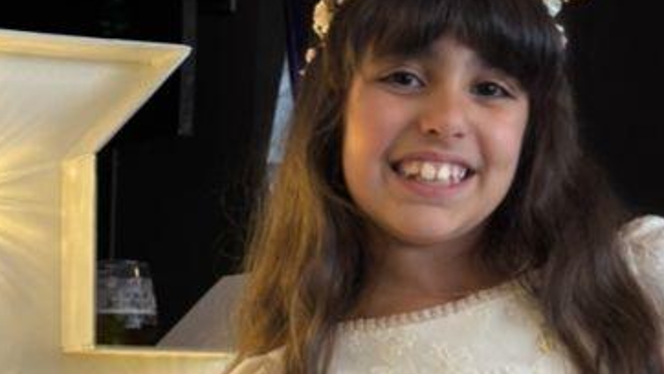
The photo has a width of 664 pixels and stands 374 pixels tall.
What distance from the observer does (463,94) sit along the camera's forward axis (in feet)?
6.71

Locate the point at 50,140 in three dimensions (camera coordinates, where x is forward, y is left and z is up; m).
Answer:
(2.06, 0.30, 0.05)

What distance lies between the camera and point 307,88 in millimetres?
2233

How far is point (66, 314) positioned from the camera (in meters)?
2.04

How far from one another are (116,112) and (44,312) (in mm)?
228

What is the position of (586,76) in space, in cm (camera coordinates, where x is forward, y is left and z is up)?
(488, -65, 28)

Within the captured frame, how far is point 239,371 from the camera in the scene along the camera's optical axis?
7.34ft

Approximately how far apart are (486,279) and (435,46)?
1.00 feet

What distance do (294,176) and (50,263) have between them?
1.11ft

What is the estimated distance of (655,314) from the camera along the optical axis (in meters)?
2.15

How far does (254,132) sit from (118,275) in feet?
7.32

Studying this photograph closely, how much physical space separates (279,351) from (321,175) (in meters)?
0.21

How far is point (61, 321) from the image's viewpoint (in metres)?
2.05

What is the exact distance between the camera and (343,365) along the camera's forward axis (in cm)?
216

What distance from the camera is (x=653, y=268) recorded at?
86.2 inches

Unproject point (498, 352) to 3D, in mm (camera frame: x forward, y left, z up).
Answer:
(2125, -185, -185)

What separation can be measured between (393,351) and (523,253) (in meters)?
0.20

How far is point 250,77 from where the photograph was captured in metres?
4.74
